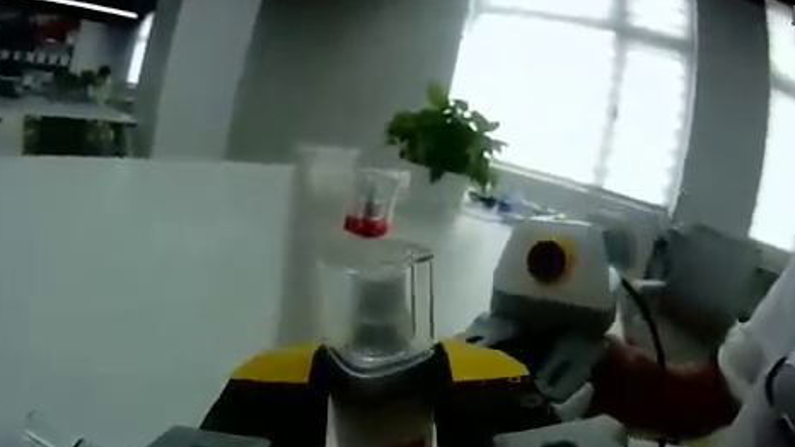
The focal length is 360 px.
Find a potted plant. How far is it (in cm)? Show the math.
Location: (442, 137)
Edges: (407, 110), (474, 185)
Size in pixels = √((474 - 407)² + (185 - 110)²) = 101 px
Physical size ≈ 30.7 cm
Depth = focal length · physical size / size in pixels = 360 · 30.7 / 101 = 109.4 cm
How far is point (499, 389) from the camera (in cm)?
7.6
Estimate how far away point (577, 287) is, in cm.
16.7
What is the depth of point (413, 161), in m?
1.055
